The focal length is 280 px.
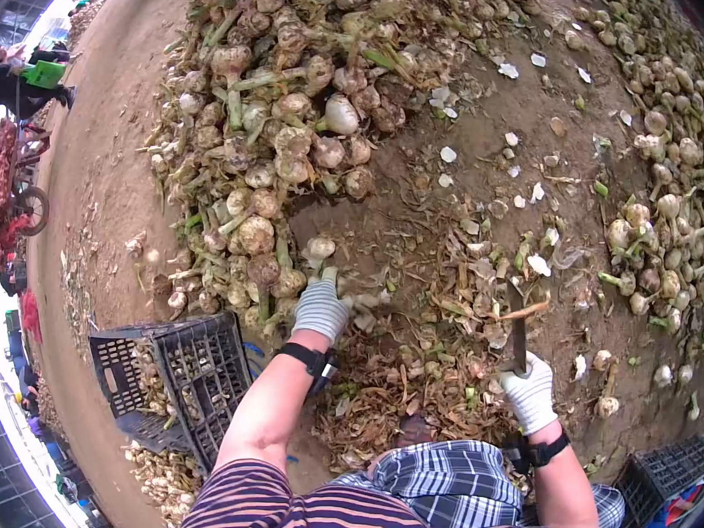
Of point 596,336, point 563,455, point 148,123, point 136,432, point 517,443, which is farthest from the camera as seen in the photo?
point 148,123

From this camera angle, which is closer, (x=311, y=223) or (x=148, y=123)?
(x=311, y=223)

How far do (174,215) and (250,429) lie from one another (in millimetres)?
620

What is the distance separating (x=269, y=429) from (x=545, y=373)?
0.365 meters

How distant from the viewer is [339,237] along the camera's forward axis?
51.2 cm

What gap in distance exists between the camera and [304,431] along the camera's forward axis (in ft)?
1.839

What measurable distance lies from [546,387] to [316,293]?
1.236 ft

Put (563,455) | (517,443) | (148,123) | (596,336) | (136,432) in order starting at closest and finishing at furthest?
(563,455) < (517,443) < (596,336) < (136,432) < (148,123)

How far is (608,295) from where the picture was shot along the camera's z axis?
38.2 centimetres

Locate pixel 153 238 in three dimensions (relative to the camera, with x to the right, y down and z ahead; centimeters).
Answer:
(-58.9, -8.0, 69.1)

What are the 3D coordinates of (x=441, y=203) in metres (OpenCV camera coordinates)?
(0.153, -0.103, 0.461)

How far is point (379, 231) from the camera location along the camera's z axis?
492 mm

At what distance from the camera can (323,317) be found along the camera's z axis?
41.8 cm

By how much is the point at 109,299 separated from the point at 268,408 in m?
0.979

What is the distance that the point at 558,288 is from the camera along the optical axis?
16.11 inches

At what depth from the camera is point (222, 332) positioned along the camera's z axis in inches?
21.48

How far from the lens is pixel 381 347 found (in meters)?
0.498

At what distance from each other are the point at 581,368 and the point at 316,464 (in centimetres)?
61.9

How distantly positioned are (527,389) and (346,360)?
1.082 ft

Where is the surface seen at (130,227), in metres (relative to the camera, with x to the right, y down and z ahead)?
(-0.745, -0.128, 0.734)

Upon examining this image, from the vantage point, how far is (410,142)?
468mm

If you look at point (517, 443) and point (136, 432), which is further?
point (136, 432)

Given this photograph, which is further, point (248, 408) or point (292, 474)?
point (292, 474)
